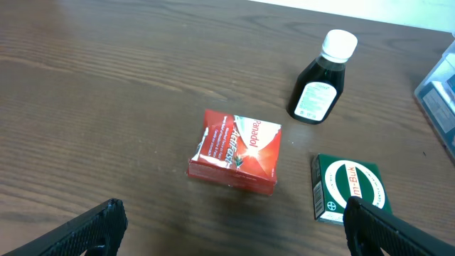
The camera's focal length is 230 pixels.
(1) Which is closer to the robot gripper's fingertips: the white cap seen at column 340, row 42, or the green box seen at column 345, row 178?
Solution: The green box
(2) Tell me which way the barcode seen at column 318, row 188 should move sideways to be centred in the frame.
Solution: Left
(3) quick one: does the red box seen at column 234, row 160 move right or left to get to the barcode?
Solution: Right
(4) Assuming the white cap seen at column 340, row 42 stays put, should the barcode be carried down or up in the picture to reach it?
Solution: Up
